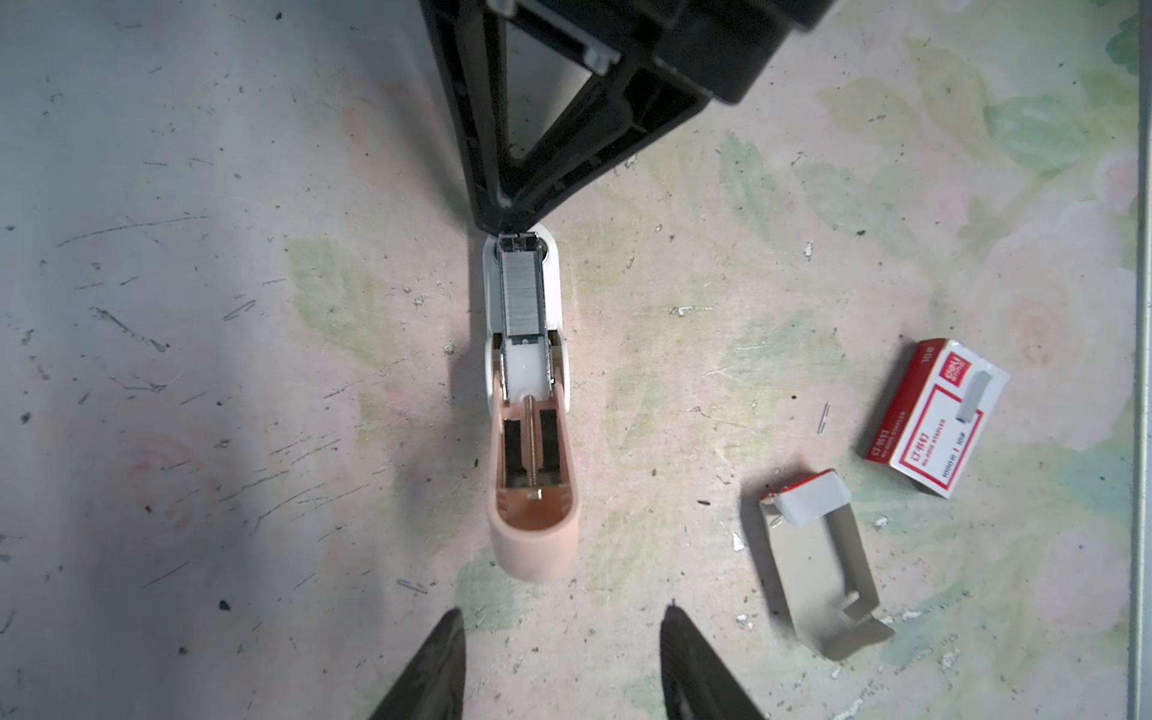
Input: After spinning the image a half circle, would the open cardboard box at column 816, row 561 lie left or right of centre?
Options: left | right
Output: left
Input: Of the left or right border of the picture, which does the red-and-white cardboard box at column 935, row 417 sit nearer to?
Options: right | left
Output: right
